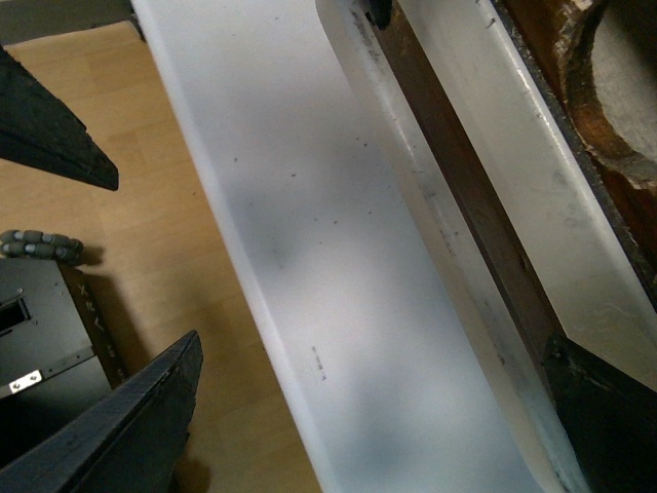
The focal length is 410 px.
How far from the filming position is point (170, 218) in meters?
1.00

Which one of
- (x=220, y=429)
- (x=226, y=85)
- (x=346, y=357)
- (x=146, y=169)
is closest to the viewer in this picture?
(x=346, y=357)

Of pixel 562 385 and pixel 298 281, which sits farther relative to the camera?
pixel 298 281

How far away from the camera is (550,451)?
96 mm

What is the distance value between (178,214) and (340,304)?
33.34 inches

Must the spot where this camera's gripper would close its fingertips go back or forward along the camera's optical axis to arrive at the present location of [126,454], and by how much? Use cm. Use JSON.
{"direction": "back", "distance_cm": 3.1}

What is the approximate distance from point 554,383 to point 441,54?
90mm

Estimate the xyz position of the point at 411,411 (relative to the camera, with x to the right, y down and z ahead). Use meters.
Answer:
(0.050, 0.097, 0.247)

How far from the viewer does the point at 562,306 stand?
0.10 meters

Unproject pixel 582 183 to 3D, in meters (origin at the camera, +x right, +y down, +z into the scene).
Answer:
(0.057, -0.015, 0.091)

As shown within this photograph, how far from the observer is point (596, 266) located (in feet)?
0.31

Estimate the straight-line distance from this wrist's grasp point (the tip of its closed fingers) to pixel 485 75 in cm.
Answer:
7.5

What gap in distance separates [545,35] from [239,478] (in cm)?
100.4

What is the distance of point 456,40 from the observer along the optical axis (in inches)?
4.26

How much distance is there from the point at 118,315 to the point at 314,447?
83.5cm

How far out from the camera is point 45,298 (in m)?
0.77

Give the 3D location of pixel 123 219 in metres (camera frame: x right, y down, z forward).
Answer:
(-0.495, -0.078, 0.981)

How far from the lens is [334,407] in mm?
242

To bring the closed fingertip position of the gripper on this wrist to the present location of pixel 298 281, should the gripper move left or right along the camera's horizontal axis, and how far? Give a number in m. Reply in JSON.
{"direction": "left", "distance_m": 0.027}

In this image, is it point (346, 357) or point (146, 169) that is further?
point (146, 169)

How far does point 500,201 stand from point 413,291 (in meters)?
0.16

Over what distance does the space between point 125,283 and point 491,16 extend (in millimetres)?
1000

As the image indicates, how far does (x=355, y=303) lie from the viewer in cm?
25.7

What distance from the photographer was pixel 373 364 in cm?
25.0

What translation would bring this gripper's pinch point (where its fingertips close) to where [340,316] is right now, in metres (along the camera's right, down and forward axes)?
(-0.001, 0.018, 0.153)

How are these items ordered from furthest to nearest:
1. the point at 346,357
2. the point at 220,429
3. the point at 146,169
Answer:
1. the point at 146,169
2. the point at 220,429
3. the point at 346,357

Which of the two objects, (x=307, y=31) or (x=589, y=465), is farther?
(x=307, y=31)
